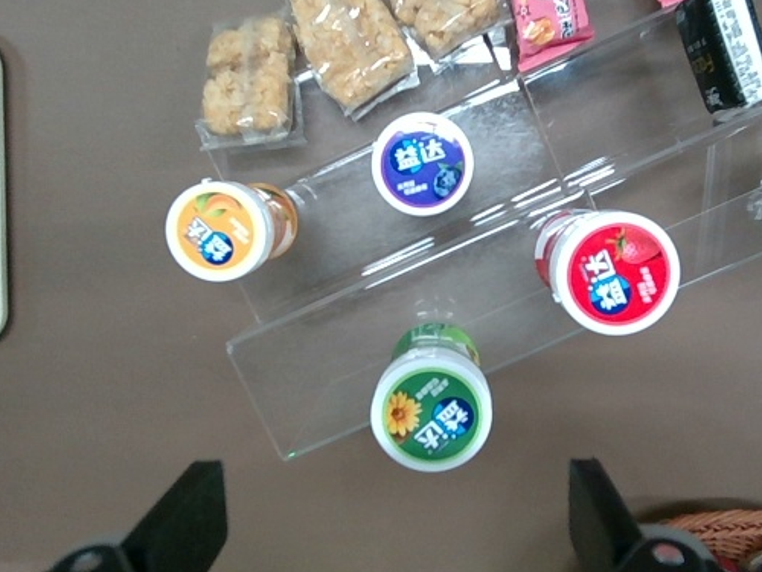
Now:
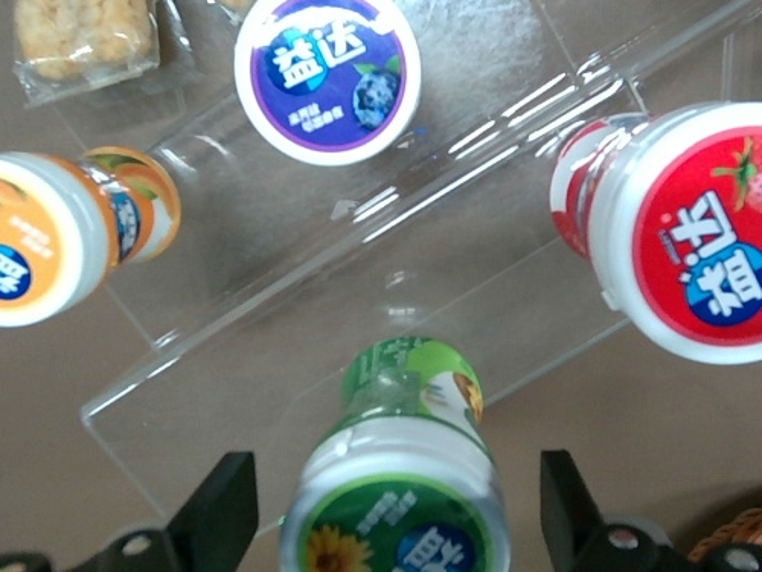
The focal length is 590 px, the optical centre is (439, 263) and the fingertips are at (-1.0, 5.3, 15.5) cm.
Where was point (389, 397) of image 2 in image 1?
[434, 340]
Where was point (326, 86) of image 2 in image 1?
[421, 172]
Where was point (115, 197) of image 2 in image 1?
[276, 215]
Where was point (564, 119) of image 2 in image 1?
[550, 207]
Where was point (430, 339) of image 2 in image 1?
[452, 326]
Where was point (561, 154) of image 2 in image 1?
[544, 227]
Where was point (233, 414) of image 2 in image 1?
[322, 359]
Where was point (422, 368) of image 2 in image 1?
[450, 337]
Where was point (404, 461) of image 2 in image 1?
[444, 363]
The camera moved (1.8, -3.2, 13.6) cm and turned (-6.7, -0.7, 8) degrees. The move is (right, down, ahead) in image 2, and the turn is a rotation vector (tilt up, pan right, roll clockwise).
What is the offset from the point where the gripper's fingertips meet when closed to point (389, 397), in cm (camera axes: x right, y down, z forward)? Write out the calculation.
In image 1: (434, 340)
Lens distortion: small
Without the rotation = (434, 340) rotated by (6.7, 0.7, -8) degrees = (447, 270)
Disparity in y = 270 - 397 = -127 px
Pixels from centre = 270 - 263 = 7 px
Depth = (focal length * move down - pixels from centre * move ahead) / disparity = (590 * (-3.2) - 7 * 13.6) / (-127) = (-1888 - 95.2) / (-127) = -1983.2 / (-127) = 15.6 cm
Right of the camera = (x - centre x) * depth / focal length = (389 - 439) * 15.6 / 590 = -1.3 cm
Down from the camera = (y - centre y) * depth / focal length = (397 - 263) * 15.6 / 590 = 3.5 cm
Offset = (right, down, depth) - fingertips = (-1.3, 3.5, 15.6) - (-1.0, 5.3, 15.5) = (-0.3, -1.8, 0.1) cm
Would the fingertips close on that exact spot? maybe
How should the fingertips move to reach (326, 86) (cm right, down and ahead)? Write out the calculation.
In image 1: (421, 172)
Lens distortion: small
Without the rotation = (421, 172) rotated by (6.7, 0.7, -8) degrees = (410, 103)
Disparity in x = 410 - 326 = 84 px
Pixels from centre = 410 - 439 = -29 px
Depth = (focal length * move right - pixels from centre * move ahead) / disparity = (590 * 1.8 - (-29) * 13.6) / 84 = (1062 - (-394.4)) / 84 = 1456.4 / 84 = 17.3 cm
Right of the camera = (x - centre x) * depth / focal length = (326 - 439) * 17.3 / 590 = -3.3 cm
Down from the camera = (y - centre y) * depth / focal length = (86 - 263) * 17.3 / 590 = -5.2 cm
Offset = (right, down, depth) - fingertips = (-3.3, -5.2, 17.3) - (-1.0, 5.3, 15.5) = (-2.3, -10.5, 1.8) cm
Would the fingertips close on that exact spot? no
